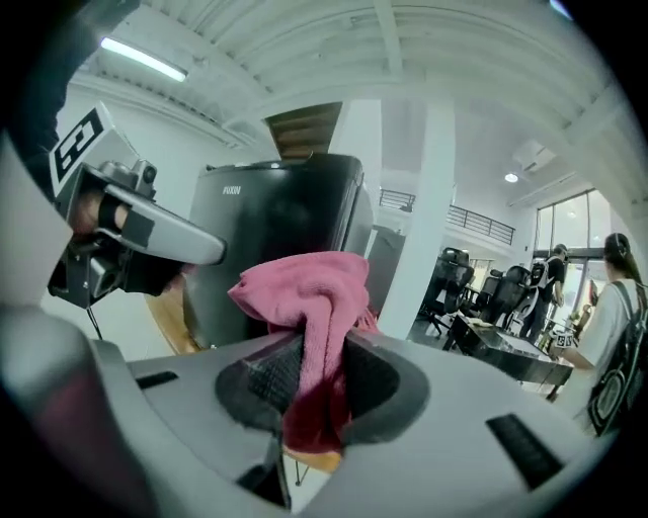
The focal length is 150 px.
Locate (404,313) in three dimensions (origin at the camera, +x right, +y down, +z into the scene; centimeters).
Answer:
(54.8, 38.9, 90.9)

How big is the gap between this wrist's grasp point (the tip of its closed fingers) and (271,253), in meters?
0.133

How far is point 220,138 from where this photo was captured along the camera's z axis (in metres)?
2.265

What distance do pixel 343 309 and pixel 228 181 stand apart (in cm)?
26.8

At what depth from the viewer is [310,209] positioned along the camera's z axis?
18.8cm

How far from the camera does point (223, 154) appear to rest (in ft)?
8.554

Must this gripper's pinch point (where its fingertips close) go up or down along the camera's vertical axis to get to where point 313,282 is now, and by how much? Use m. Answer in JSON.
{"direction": "up", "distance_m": 0.034}

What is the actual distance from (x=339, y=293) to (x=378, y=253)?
1.391 m

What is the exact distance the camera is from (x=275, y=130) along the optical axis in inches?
80.68

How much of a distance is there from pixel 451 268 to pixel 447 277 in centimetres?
12.3

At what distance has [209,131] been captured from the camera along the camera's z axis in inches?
76.08

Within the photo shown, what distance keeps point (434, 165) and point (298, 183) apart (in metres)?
1.091

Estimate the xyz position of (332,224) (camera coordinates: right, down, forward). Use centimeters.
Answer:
(1.2, -3.7, 17.9)

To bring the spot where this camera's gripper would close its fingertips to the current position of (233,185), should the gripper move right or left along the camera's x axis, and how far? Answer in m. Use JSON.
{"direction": "left", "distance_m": 0.139}

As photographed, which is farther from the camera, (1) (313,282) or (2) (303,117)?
(2) (303,117)

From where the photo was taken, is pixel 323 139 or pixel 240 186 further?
pixel 323 139

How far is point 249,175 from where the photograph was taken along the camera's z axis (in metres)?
0.212

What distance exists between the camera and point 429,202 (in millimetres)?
816

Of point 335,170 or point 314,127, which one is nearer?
point 335,170

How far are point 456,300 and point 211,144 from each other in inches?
193.95

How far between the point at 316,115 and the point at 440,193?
1952mm

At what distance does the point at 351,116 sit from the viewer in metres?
1.360

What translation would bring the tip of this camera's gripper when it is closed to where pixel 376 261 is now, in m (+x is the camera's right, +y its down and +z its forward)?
(0.520, 0.010, 1.299)

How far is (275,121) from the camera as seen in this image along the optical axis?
189.0cm

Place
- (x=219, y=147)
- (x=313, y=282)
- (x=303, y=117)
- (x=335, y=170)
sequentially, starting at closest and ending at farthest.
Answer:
(x=313, y=282)
(x=335, y=170)
(x=303, y=117)
(x=219, y=147)

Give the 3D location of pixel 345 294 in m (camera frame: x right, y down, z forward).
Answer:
(0.016, 0.028, 0.104)

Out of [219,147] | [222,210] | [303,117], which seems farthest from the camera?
[219,147]
